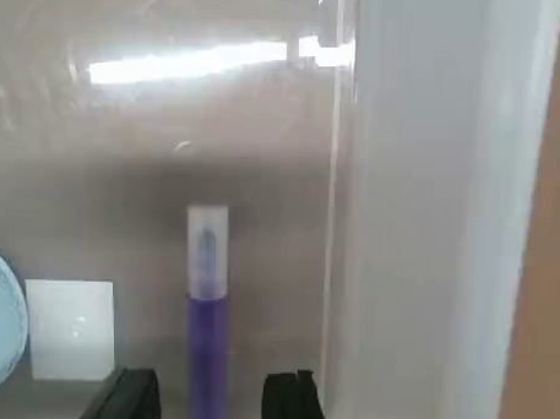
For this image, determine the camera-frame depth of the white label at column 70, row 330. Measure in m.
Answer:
approx. 0.199 m
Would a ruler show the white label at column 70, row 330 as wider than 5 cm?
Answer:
no
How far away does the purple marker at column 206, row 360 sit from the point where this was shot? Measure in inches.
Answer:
approx. 8.0 in
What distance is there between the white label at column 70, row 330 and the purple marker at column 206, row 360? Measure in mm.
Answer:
approx. 59 mm
